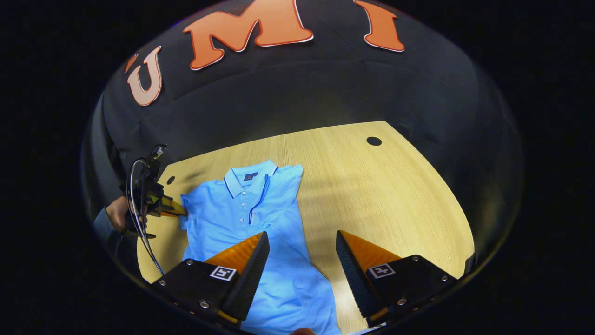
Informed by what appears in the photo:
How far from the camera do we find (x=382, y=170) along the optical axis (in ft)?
1.117

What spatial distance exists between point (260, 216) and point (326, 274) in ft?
0.607

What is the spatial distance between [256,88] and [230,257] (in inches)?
17.93

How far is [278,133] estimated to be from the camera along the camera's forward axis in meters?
0.544

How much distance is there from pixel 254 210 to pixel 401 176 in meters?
0.369

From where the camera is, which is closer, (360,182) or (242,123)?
(360,182)

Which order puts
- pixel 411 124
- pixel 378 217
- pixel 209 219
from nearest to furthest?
pixel 378 217, pixel 209 219, pixel 411 124

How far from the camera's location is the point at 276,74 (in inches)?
13.10

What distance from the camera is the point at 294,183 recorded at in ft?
1.120

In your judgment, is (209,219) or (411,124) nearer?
(209,219)

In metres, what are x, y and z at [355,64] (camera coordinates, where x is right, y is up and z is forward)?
(0.168, 0.358, 0.311)

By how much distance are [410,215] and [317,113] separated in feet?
1.470

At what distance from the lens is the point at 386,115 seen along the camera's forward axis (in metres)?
0.493

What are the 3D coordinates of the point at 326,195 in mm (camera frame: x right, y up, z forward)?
(61, -59, 317)

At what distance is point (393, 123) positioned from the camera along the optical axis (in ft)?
1.722

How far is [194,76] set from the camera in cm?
27.4

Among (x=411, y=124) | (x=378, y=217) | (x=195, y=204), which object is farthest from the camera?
(x=411, y=124)

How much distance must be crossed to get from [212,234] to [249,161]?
0.280 meters

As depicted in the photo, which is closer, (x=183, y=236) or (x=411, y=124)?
(x=183, y=236)

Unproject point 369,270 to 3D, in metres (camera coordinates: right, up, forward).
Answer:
(0.042, -0.066, 0.062)

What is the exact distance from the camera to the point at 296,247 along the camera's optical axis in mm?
235

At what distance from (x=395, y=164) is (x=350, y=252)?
1.158 feet

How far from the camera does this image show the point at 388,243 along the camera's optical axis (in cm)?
20.6
